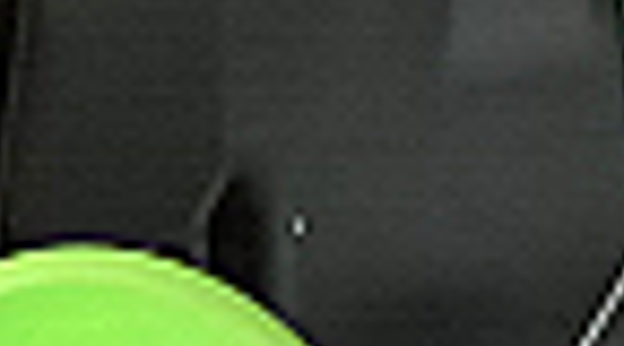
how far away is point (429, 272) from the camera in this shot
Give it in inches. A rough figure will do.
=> roughly 16 inches
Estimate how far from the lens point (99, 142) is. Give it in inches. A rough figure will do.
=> roughly 21 inches
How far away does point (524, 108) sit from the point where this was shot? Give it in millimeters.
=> roughly 420 millimeters
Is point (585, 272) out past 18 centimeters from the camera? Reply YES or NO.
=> YES
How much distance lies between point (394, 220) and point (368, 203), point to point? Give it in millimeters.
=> roughly 17 millimeters
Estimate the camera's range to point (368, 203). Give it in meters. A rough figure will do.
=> roughly 0.43 meters
